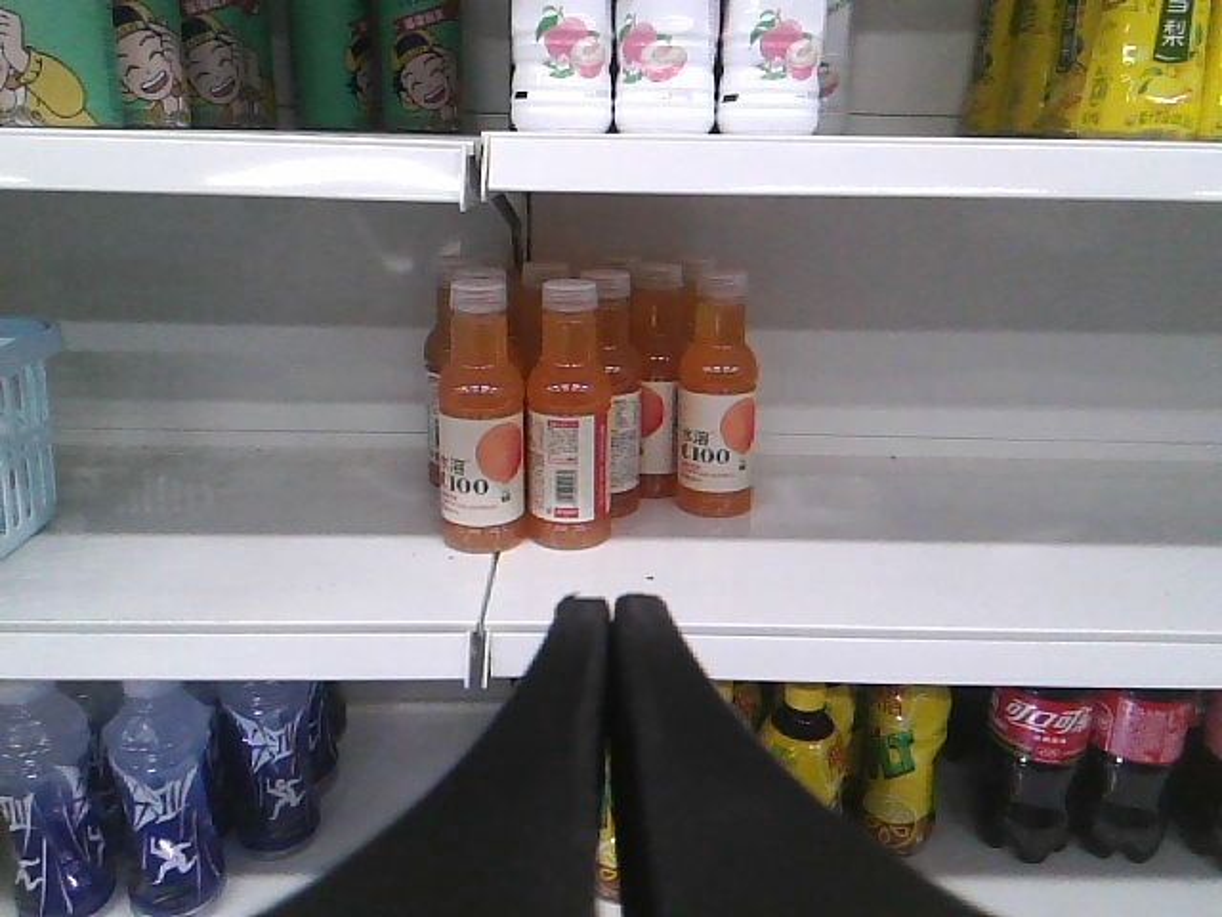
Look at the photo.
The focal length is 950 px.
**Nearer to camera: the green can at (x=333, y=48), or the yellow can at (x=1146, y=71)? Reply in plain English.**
The yellow can is closer to the camera.

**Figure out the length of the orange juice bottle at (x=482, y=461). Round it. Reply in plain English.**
Approximately 20cm.

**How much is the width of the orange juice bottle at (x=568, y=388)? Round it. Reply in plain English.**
It measures about 6cm.

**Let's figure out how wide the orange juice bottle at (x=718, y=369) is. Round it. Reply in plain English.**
Approximately 6cm.

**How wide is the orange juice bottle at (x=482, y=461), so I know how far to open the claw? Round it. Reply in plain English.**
My estimate is 6cm.

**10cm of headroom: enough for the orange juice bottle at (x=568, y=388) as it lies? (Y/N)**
N

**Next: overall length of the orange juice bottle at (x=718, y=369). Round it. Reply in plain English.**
19cm.

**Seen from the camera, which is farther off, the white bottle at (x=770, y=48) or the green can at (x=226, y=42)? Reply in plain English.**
the green can

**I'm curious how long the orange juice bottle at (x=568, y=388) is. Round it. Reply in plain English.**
It's 19cm long.

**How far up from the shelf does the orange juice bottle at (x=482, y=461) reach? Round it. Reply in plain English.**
I'd say 19cm.

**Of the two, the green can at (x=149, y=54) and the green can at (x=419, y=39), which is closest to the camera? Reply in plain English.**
That would be the green can at (x=149, y=54).

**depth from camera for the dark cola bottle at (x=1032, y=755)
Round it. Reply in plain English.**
About 78cm.

